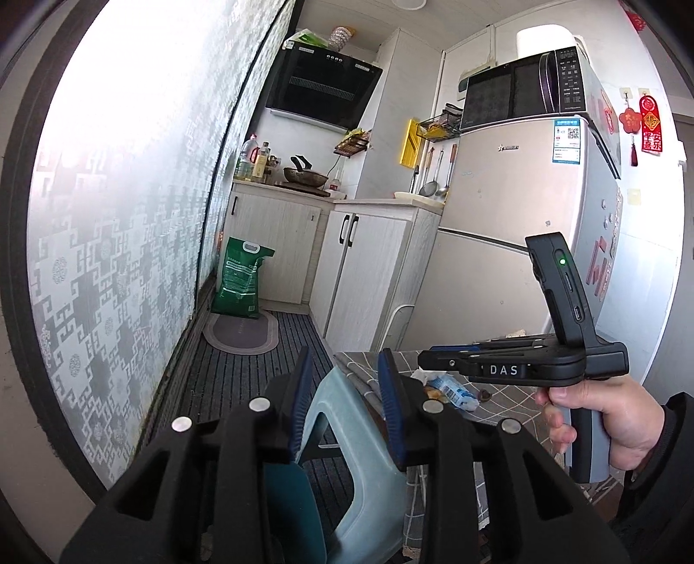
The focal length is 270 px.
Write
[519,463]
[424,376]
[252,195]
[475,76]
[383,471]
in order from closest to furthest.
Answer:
[519,463]
[383,471]
[424,376]
[475,76]
[252,195]

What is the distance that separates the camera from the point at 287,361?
1.101 meters

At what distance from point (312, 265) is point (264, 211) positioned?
0.424 metres

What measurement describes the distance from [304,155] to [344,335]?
139.9 cm

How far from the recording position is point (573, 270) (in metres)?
0.123

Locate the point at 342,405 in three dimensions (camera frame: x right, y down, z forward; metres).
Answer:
(-0.002, 0.150, 0.316)

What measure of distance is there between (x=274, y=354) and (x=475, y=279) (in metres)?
0.895

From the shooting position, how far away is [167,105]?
0.299 meters

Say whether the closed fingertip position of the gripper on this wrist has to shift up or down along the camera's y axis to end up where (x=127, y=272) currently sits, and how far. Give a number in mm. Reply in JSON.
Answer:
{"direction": "up", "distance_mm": 59}

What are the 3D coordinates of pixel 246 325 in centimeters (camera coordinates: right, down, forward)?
(-50.5, 19.6, 130.3)

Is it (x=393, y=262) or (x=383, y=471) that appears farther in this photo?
(x=393, y=262)

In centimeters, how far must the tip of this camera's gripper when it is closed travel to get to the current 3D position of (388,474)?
16.3

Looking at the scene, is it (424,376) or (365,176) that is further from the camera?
(365,176)

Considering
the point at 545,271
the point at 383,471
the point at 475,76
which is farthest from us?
the point at 475,76

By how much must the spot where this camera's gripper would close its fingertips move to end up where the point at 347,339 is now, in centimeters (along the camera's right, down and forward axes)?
(1.1, 16.0, 86.8)

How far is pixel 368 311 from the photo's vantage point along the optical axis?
0.872 m

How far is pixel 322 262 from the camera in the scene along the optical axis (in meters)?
1.481

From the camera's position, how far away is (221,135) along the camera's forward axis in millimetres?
777

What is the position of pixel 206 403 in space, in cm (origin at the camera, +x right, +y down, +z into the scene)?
(-43.7, 36.8, 70.7)

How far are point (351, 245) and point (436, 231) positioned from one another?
435mm

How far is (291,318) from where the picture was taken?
5.126ft

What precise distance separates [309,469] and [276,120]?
2.045m

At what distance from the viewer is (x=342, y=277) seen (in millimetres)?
1147

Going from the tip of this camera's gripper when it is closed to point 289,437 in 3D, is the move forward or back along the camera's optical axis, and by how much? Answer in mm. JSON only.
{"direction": "back", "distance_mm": 62}

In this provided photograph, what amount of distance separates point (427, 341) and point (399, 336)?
0.452ft

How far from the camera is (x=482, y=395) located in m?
0.313
